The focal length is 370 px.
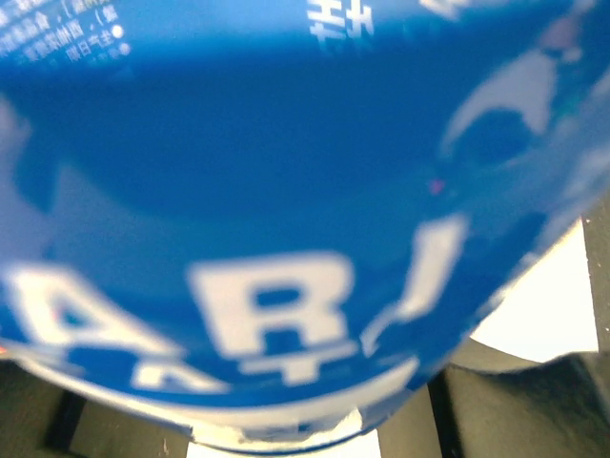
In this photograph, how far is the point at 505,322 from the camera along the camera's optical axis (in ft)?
0.860

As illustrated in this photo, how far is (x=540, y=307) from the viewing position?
0.842 ft

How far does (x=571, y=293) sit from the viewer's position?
252mm

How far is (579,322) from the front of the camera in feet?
0.820

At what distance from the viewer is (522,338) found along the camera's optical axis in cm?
25.8

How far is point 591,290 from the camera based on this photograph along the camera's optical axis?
0.249 m

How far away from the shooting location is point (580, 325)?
0.818ft

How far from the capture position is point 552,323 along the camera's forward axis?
254mm

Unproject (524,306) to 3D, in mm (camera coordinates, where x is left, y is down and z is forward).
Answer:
(-155, 53, 260)

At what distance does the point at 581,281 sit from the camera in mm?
251

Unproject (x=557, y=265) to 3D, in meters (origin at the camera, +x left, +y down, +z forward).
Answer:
(-0.176, 0.024, 0.256)

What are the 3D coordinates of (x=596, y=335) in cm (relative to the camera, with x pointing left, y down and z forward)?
(-19.6, 7.0, 24.7)
